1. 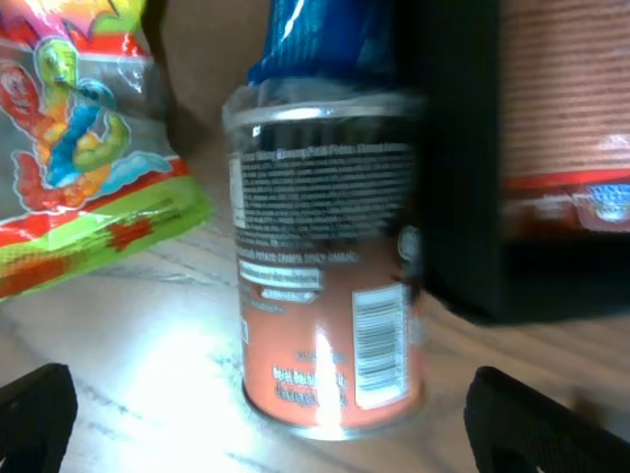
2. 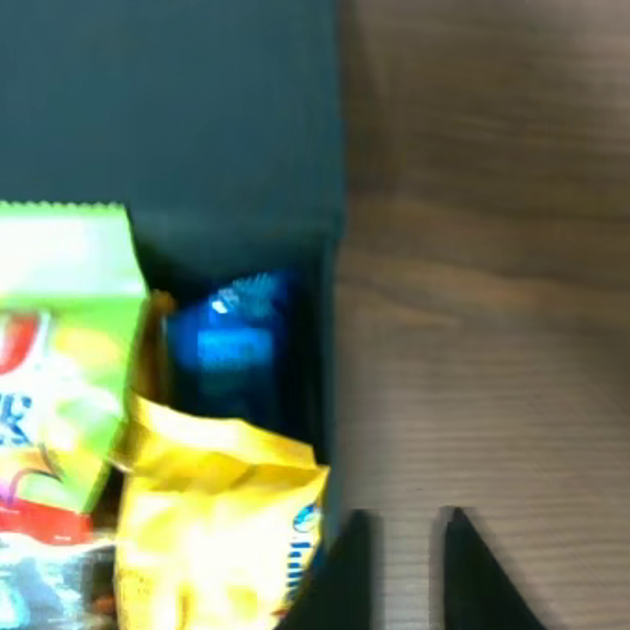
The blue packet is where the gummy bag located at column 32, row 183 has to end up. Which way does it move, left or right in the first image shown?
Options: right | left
right
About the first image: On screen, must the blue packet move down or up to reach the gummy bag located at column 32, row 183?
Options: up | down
down
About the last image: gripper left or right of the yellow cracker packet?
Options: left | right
right
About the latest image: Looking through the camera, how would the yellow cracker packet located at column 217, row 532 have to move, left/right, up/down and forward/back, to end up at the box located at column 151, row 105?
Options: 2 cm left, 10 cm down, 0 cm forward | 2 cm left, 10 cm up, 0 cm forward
2 cm left, 10 cm up, 0 cm forward
